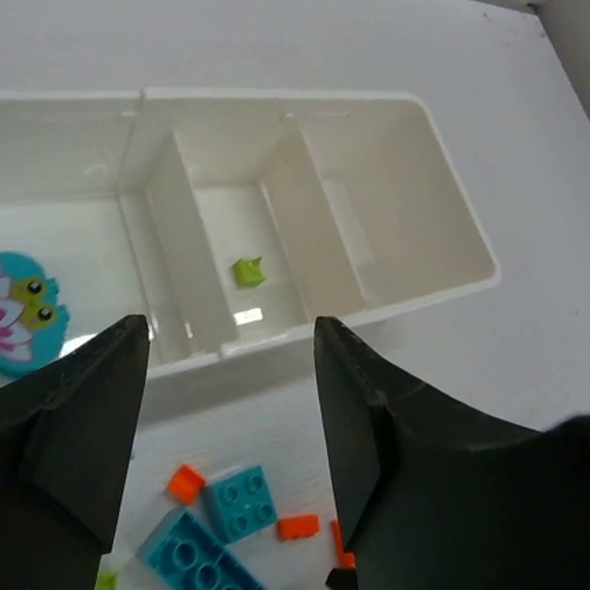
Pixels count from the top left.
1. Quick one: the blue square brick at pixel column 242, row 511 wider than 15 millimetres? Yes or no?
Yes
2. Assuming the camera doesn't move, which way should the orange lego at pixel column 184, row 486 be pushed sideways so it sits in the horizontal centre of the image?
right
